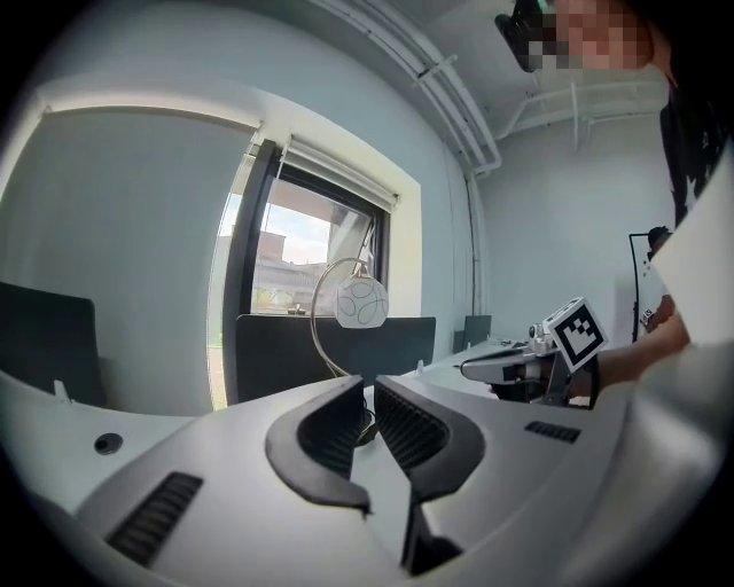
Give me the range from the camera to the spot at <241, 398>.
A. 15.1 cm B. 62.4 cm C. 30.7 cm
C
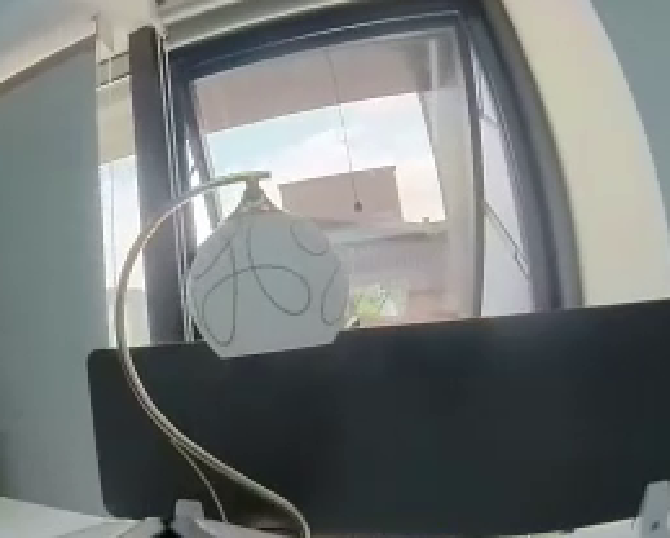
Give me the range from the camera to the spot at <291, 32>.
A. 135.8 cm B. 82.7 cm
B
